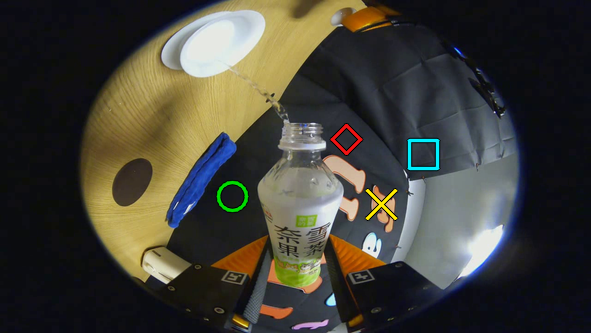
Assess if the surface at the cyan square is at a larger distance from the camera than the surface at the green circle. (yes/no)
yes
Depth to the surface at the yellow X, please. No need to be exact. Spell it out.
eighty-four centimetres
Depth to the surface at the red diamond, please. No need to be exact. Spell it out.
eighty-four centimetres
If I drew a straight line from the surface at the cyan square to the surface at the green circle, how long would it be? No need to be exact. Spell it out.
one hundred forty-seven centimetres
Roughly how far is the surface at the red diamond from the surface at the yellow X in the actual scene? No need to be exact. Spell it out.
fifty-four centimetres
